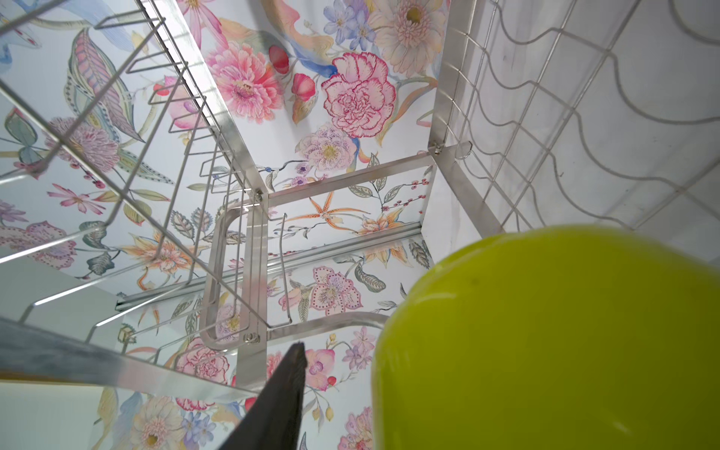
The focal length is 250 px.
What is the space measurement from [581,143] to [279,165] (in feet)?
1.55

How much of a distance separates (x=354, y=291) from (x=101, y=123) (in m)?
0.64

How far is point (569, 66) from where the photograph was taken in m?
0.19

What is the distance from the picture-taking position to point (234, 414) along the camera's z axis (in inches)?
24.22

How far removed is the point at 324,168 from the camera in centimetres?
56.4

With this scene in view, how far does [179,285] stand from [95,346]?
82.4cm

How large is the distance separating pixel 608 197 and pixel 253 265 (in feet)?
1.11

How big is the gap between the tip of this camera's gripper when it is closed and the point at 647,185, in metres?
0.21

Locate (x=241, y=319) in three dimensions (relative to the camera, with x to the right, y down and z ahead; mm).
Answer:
(-115, 105, 266)

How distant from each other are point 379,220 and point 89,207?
0.66 metres

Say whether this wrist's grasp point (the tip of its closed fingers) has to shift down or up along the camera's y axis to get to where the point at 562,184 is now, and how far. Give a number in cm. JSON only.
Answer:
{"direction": "up", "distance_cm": 7.4}

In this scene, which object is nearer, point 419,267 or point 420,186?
point 420,186

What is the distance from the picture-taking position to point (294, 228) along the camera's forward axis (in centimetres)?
70.0

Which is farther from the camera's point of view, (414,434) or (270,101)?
(270,101)

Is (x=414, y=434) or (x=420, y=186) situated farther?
(x=420, y=186)

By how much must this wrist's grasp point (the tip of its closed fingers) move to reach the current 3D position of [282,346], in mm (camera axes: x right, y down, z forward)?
(-174, 269, 551)

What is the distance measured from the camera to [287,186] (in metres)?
0.58

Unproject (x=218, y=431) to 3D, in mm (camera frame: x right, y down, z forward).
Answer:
(-316, 487, 600)

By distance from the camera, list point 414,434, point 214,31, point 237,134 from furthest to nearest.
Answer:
1. point 214,31
2. point 237,134
3. point 414,434

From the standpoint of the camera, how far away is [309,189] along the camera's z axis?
0.39 metres

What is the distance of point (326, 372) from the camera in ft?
2.12

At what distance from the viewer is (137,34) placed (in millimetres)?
324

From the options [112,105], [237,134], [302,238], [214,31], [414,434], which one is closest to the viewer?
[414,434]

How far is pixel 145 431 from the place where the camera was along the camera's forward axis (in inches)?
24.03

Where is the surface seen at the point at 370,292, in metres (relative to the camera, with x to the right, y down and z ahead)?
(0.058, 0.217, 0.742)

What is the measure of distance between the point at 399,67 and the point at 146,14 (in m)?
0.34

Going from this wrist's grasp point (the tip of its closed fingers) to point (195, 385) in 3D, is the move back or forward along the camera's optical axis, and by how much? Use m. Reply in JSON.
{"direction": "forward", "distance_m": 0.061}
